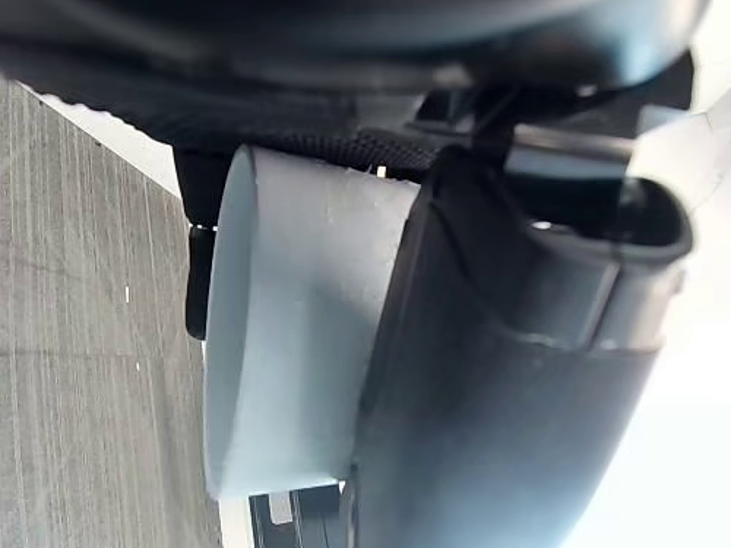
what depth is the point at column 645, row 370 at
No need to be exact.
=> Close to 6 centimeters.
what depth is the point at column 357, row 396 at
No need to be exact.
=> Close to 9 centimeters.
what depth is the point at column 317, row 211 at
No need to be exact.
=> Close to 9 centimeters.
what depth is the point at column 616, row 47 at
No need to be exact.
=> Close to 5 centimeters.
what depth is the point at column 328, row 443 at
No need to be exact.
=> Close to 9 centimeters.
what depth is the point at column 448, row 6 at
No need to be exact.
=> Close to 4 centimeters.
